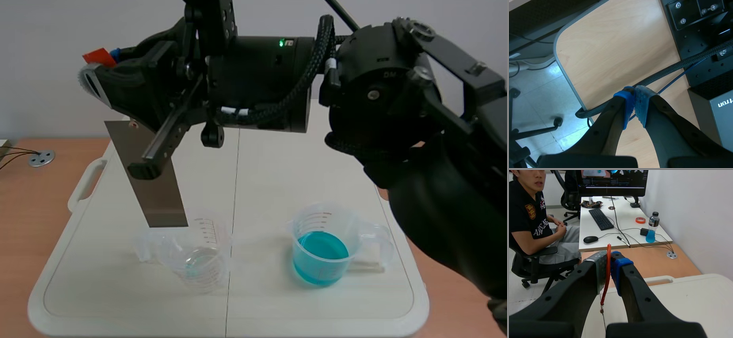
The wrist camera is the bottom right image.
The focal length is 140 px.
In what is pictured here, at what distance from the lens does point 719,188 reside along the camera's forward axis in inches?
24.71

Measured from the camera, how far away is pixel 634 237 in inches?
41.12

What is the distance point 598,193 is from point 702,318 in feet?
3.87

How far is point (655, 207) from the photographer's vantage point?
4.167 feet

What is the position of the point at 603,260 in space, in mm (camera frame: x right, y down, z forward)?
(-16, 6, 115)

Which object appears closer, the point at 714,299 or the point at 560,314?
the point at 560,314

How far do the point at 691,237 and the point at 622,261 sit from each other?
877 millimetres

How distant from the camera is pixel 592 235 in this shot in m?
1.04

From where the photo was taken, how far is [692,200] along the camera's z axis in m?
0.81

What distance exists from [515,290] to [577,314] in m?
1.80

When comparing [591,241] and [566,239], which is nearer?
[591,241]

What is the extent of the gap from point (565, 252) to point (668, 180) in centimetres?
98.5

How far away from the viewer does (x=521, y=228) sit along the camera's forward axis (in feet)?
2.82

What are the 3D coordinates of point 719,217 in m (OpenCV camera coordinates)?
(0.463, -0.171, 0.651)

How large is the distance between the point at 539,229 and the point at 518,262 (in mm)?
300

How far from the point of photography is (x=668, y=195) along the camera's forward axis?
3.395ft

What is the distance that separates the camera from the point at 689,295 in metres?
0.44

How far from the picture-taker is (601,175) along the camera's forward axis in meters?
1.12

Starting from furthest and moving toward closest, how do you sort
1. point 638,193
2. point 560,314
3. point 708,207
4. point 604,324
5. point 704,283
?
point 638,193
point 708,207
point 704,283
point 604,324
point 560,314

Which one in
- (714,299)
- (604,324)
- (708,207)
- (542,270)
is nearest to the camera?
(604,324)

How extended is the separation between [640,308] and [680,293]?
440 mm

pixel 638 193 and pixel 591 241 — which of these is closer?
pixel 591 241

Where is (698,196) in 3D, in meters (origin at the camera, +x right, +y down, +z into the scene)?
(0.422, -0.319, 0.754)
